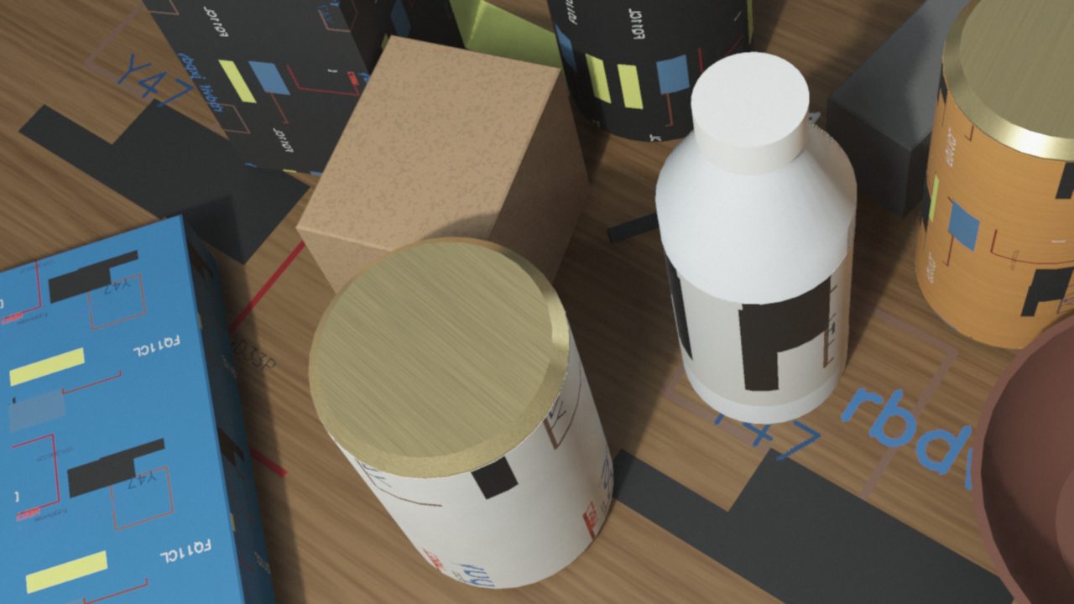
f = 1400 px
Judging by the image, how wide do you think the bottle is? roughly 5.4 centimeters
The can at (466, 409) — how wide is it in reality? Roughly 7.1 centimeters.
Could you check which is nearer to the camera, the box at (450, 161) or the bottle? Looks like the bottle.
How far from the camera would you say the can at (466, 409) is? 37.2 centimeters.
